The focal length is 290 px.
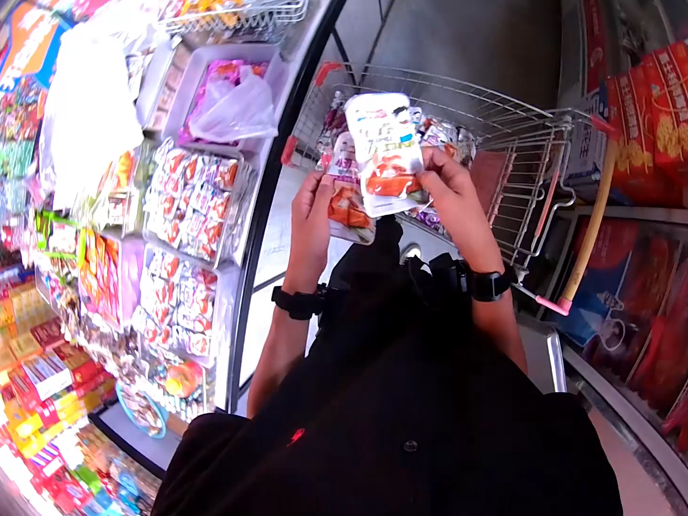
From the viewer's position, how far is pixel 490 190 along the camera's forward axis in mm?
709

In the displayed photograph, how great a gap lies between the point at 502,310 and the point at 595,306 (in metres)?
0.845

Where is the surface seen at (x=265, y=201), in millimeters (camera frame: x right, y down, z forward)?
(-218, -157, 774)

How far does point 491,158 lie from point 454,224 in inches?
24.70

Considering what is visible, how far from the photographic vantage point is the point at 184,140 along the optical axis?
25.36 inches

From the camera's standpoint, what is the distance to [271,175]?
753 mm

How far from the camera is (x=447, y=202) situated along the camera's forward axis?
0.957ft

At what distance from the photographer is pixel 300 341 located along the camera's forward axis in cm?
37.8

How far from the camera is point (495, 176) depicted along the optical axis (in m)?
0.711

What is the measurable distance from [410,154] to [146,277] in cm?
81.2

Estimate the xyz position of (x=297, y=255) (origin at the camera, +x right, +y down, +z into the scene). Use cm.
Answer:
(-5.8, -0.3, 36.0)

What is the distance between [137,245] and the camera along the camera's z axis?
28.97 inches

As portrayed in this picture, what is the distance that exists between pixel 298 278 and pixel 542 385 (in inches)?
39.96

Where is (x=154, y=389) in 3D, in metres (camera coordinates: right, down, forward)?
(-0.676, 0.447, 0.781)

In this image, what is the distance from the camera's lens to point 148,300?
0.739 metres

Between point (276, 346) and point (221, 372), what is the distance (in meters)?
0.681

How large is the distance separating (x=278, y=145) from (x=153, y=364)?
888 millimetres

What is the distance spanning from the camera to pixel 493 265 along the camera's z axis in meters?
0.294
